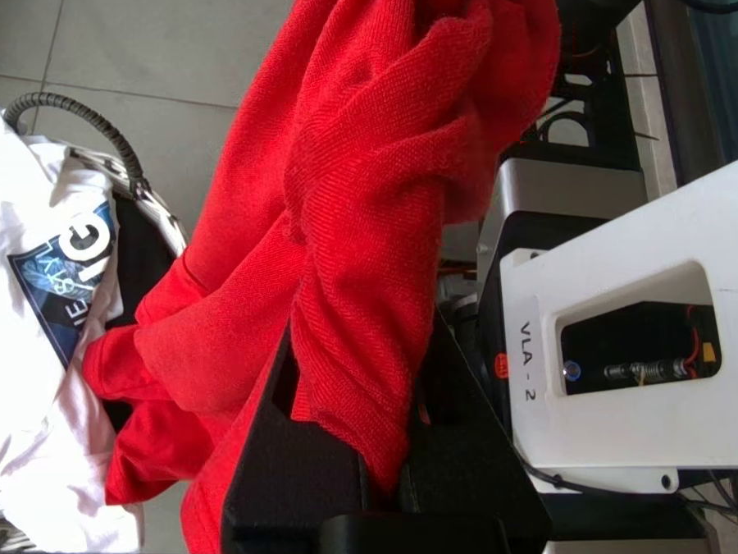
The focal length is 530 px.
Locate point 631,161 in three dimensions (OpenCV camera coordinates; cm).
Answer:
(24.7, -11.0, 53.3)

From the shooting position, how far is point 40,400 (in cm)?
42.8

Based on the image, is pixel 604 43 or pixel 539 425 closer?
pixel 539 425

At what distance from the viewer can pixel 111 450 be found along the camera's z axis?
1.478 ft

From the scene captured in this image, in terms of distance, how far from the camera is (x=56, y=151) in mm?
471

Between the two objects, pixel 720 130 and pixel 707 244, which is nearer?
pixel 707 244

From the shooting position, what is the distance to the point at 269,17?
3.393 feet

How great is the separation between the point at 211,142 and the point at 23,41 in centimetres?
37.5

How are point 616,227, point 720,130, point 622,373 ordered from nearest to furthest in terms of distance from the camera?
point 616,227 < point 622,373 < point 720,130

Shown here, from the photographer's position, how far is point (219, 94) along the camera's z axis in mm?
951

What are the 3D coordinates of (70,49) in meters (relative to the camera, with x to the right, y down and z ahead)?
(-0.532, -0.406, 0.895)

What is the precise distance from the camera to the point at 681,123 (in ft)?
3.862

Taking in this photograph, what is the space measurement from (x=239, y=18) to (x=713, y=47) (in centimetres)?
97.1

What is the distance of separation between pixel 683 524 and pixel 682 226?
10.44 inches

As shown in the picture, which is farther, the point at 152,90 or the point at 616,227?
the point at 152,90

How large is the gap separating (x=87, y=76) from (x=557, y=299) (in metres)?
0.878

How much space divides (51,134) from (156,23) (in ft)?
0.978

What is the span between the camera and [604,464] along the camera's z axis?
344 millimetres

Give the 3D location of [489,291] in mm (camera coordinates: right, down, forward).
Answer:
(107, 13, 497)

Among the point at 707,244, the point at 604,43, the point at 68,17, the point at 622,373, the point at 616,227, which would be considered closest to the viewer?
the point at 707,244

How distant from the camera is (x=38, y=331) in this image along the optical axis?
436 millimetres

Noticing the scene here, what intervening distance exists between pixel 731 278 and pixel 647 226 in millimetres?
62

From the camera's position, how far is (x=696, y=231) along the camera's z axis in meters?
0.293
